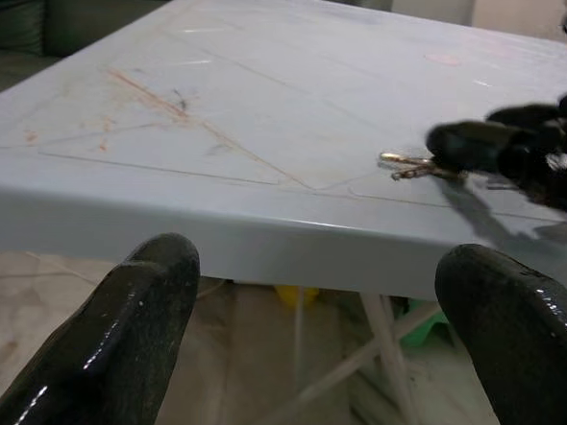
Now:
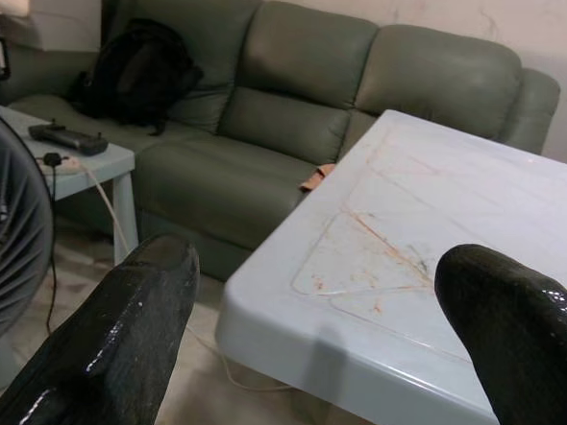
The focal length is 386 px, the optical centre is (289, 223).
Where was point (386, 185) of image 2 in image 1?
[174, 44]
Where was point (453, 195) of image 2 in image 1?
[253, 45]
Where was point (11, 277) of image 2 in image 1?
out of view
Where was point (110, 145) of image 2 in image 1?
out of view
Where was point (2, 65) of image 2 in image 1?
out of view
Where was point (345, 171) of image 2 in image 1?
[124, 36]
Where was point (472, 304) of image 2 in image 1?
on the gripper
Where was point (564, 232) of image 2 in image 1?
[366, 62]
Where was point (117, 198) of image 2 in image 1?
out of view
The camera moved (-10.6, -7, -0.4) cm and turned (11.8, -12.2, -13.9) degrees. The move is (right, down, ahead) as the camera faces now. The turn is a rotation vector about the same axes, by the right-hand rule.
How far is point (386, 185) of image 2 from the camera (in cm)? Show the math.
Same point in image 1: (174, 44)
Lens distortion: small
With the camera's turn undone = (174, 44) rotated by (-11.8, 12.2, 13.9) degrees = (296, 126)
Shift in x = 296 - 386 = -90 px
Pixels from centre = 296 - 289 = 7 px
Depth = (focal length · move right - pixels from centre · move ahead) / shift = (386 · (-10.6) - 7 · (-0.4)) / (-90) = (-4091.6 - (-2.8)) / (-90) = -4088.8 / (-90) = 45.4 cm
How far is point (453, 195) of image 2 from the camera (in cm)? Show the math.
Same point in image 1: (253, 45)
Lens distortion: small
With the camera's turn undone = (253, 45) rotated by (-11.8, 12.2, 13.9) degrees = (367, 139)
Shift in x = 367 - 453 = -86 px
Pixels from centre = 367 - 289 = 78 px
Depth = (focal length · move right - pixels from centre · move ahead) / shift = (386 · (-10.6) - 78 · (-0.4)) / (-86) = (-4091.6 - (-31.2)) / (-86) = -4060.4 / (-86) = 47.2 cm
